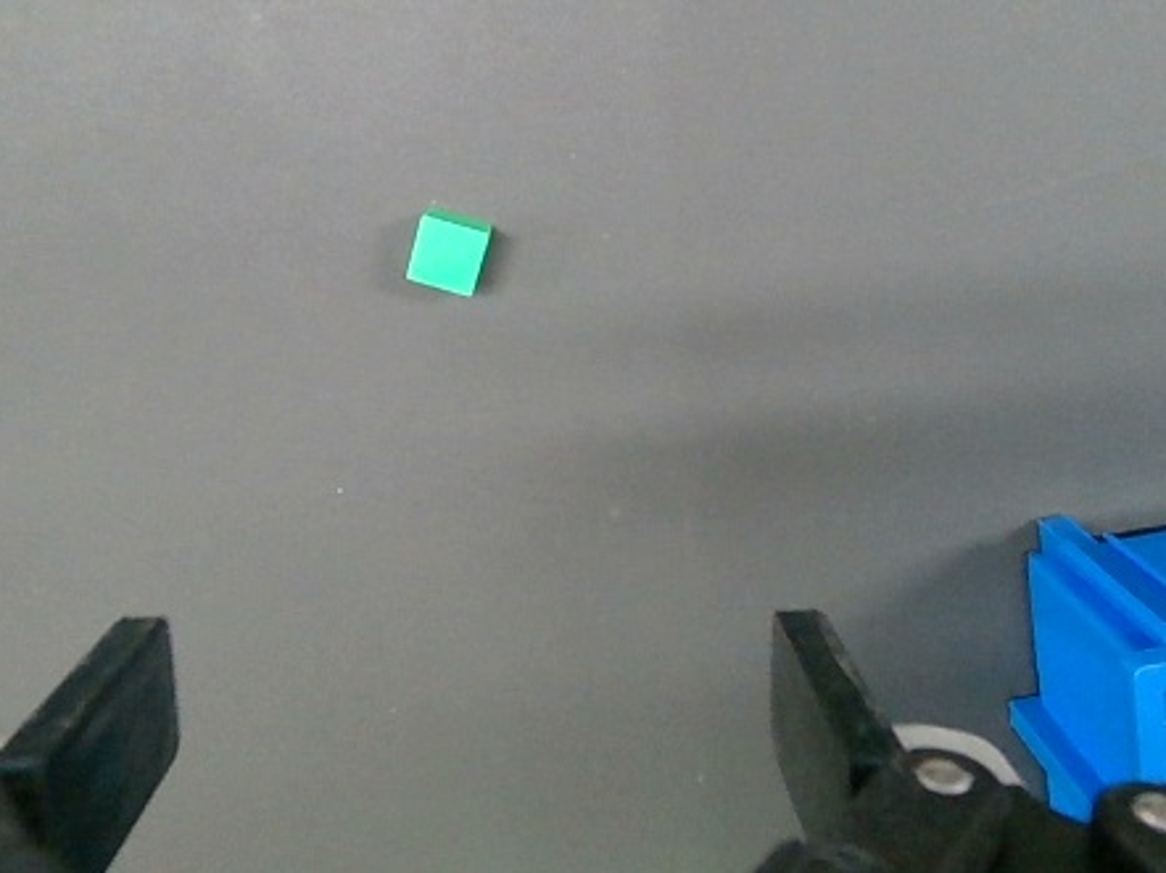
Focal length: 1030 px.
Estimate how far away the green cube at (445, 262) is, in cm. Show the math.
Actual span ≈ 4.2 cm
Edge pixels: (439, 289), (458, 215)
Apparent span = √((458 - 439)² + (289 - 215)²) = 76 px
Distance from the camera = focal length × actual span / apparent span = 1030 × 4.2 / 76 = 56.9 cm
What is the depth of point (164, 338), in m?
0.58
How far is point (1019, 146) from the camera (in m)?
0.56
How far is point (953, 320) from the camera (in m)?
0.57
